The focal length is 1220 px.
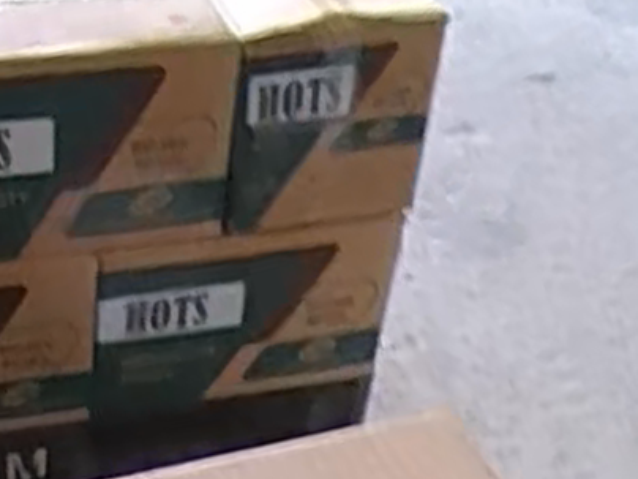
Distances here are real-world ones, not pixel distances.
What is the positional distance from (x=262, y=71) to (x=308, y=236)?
0.280 m

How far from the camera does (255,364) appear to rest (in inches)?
69.83

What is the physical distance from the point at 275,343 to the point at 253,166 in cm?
31.5

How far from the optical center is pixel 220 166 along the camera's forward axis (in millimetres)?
1528

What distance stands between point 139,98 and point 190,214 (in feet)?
0.655

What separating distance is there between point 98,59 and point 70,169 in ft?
0.493

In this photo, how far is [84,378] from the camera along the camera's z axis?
66.82 inches

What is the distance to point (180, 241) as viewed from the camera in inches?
63.43

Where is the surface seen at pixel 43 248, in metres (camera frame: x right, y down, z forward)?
(-0.349, 0.012, 1.522)

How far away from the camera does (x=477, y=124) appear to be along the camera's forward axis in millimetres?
2741

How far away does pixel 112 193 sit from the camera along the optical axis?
151.9 cm

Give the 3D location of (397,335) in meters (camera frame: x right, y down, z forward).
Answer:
(0.128, 0.164, 2.124)

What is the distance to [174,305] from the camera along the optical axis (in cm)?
166.4

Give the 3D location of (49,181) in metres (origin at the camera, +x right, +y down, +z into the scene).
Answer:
(-0.329, -0.072, 1.471)

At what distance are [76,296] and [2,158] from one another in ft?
0.802

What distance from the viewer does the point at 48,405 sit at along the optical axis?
1.702 meters

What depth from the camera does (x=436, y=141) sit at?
2.653 metres

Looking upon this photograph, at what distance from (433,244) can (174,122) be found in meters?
0.983
